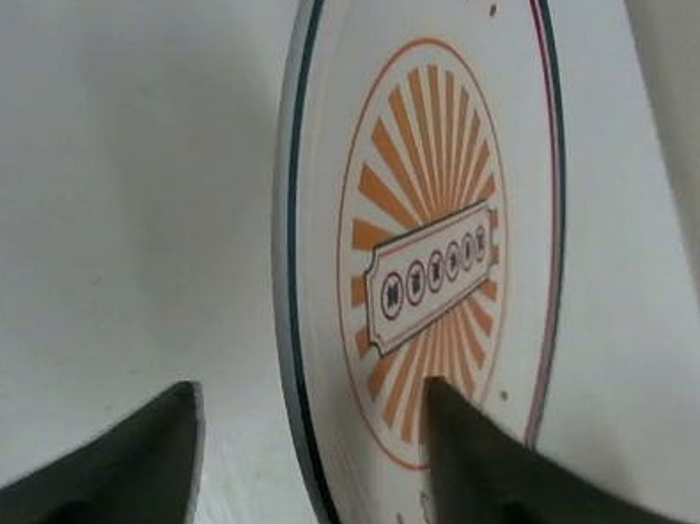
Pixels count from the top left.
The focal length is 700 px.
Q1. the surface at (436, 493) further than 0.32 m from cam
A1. no

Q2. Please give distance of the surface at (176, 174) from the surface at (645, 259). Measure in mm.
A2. ~342 mm

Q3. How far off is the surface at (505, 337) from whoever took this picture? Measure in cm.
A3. ~21.5 cm

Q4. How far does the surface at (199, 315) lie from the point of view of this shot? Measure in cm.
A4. ~33.2 cm

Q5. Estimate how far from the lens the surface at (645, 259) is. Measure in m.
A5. ~0.504 m

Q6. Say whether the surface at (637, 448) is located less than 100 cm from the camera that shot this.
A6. yes

